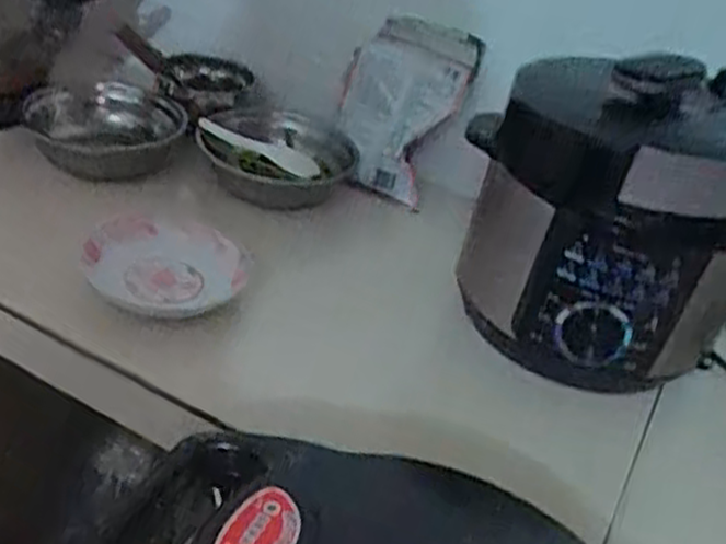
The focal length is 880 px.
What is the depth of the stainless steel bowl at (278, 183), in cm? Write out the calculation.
Endpoints: (201, 151), (358, 151)
Actual size ≈ 19.8 cm
Size in the image = 358 - 201 = 157 px
Distance from the camera = focal length · actual size / size in the image = 880 · 19.8 / 157 = 111.0 cm
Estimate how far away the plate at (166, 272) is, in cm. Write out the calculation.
Endpoints: (81, 258), (248, 278)
Actual size ≈ 17.9 cm
Size in the image = √((248 - 81)² + (278 - 258)²) = 168 px
Distance from the camera = focal length · actual size / size in the image = 880 · 17.9 / 168 = 93.8 cm
